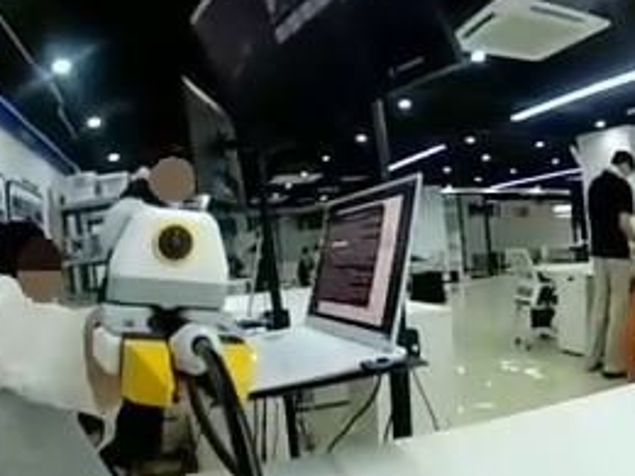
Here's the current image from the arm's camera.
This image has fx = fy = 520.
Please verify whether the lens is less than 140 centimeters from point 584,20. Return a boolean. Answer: false
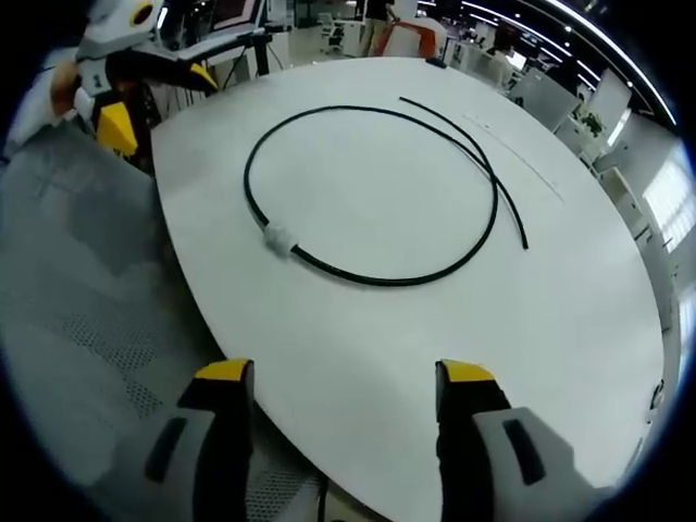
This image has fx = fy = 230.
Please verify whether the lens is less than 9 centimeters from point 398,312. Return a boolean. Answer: false
